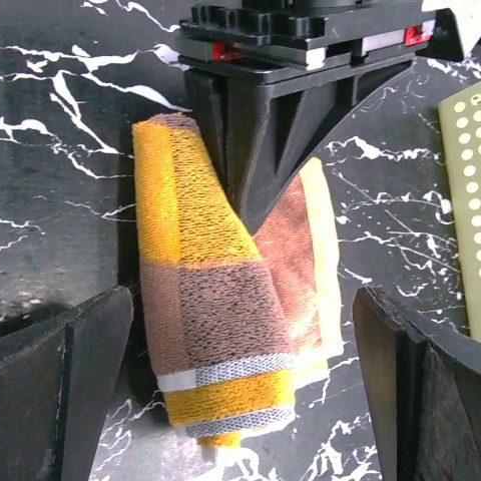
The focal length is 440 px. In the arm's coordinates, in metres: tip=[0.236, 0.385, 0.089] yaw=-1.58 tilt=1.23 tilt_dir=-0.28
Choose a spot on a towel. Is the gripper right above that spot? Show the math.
Towel: at (238, 290)
Spot straight below the gripper: (188, 305)
Error right in the image ≈ 0.019 m
Error up in the image ≈ 0.007 m
Image right, in the arm's axes = (cos(yaw), sin(yaw)) = (cos(-1.58), sin(-1.58)) = (-0.009, -1.000)
Image up, in the arm's axes = (-sin(yaw), cos(yaw)) = (1.000, -0.009)
Move = error right × image right + error up × image up = 0.019 × (-0.009, -1.000) + 0.007 × (1.000, -0.009) = (0.007, -0.019) m
Target = tip + move = (0.236, 0.385) + (0.007, -0.019) = (0.243, 0.366) m
Distance to move = √(0.007² + (-0.019)²) = 0.02025 m
Lined up (within 0.02 m)? 0.02025 ≥ 0.02, so no
